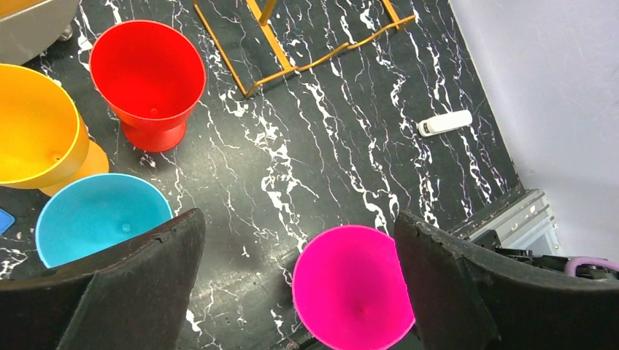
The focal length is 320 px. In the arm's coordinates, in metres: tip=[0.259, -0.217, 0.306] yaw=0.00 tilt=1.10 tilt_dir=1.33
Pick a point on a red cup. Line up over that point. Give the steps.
Red cup: pixel (147, 65)
Going straight down, the gripper lands at: (210, 225)
Error right in the image ≈ -0.082 m
Error up in the image ≈ 0.148 m
Image right, in the arm's axes = (cos(yaw), sin(yaw)) = (cos(0.00), sin(0.00)) = (1.000, 0.000)
Image up, in the arm's axes = (-sin(yaw), cos(yaw)) = (0.000, 1.000)
Move = error right * image right + error up * image up = -0.082 * (1.000, 0.000) + 0.148 * (0.000, 1.000) = (-0.082, 0.148) m
Target = tip + move = (0.259, -0.217) + (-0.082, 0.148) = (0.177, -0.069) m
Distance to move = sqrt((-0.082)^2 + 0.148^2) = 0.169 m
Lined up already (within 0.02 m)? 0.169 >= 0.02, so no
